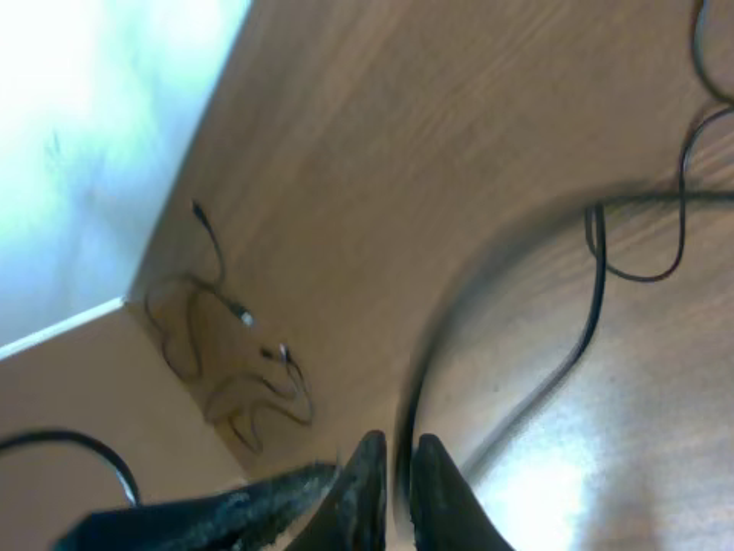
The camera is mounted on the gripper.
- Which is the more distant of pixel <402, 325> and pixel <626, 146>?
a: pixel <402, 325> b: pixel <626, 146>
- a
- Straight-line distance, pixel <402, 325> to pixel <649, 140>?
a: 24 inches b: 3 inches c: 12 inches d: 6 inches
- c
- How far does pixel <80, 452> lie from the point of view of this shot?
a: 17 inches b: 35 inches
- b
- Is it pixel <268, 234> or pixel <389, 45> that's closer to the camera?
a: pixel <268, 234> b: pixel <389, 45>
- b
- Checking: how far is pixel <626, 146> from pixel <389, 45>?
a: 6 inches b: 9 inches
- b
